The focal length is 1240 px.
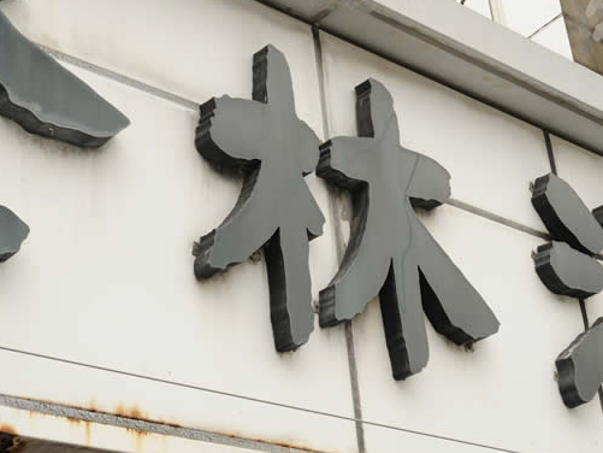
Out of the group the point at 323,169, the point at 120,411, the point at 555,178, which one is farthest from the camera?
the point at 555,178

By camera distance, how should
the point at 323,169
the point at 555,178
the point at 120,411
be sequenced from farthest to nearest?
1. the point at 555,178
2. the point at 323,169
3. the point at 120,411

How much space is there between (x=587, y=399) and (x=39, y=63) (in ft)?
9.65

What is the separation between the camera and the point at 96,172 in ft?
13.7

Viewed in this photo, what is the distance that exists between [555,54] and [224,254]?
103 inches

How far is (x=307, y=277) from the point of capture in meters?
4.58

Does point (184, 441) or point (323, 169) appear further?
point (323, 169)

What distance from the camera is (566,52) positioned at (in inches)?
275

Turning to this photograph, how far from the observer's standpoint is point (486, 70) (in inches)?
231

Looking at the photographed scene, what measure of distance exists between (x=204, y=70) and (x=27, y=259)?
123 cm

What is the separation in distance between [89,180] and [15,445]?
95 centimetres

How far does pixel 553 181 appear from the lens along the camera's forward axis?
6.03 meters

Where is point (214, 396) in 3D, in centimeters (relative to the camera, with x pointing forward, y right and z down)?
(419, -29, 57)

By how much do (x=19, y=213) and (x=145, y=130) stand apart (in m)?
0.68

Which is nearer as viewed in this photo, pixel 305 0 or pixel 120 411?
pixel 120 411

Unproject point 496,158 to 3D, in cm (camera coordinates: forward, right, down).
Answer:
(593, 93, -33)

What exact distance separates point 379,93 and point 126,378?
1.94m

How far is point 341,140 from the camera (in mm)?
4975

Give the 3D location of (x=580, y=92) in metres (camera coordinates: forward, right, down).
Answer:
(6.25, 1.41, -0.68)

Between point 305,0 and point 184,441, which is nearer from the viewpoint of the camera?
point 184,441

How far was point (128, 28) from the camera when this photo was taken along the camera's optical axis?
4.52 meters

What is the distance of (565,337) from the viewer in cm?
578

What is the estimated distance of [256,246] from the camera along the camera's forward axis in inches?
175
